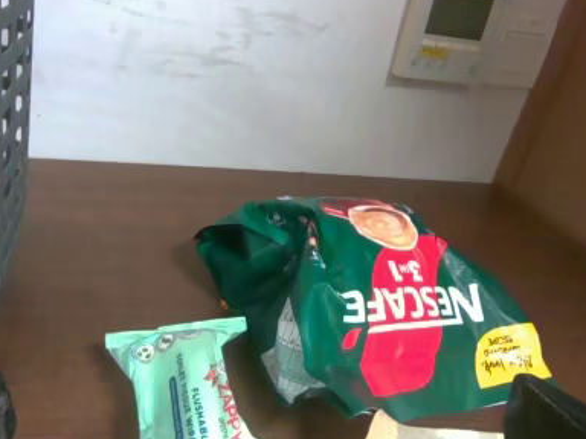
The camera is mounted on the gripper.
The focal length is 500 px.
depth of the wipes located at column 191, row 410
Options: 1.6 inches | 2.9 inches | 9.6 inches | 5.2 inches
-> 9.6 inches
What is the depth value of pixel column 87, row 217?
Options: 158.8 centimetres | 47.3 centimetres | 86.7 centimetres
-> 47.3 centimetres
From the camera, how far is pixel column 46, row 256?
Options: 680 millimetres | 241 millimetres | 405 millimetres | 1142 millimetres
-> 405 millimetres
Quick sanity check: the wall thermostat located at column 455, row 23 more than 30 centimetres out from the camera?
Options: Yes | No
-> Yes
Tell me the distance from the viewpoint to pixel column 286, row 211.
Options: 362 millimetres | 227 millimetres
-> 362 millimetres
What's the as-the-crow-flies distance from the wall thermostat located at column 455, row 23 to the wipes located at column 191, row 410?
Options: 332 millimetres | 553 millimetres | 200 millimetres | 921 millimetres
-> 553 millimetres
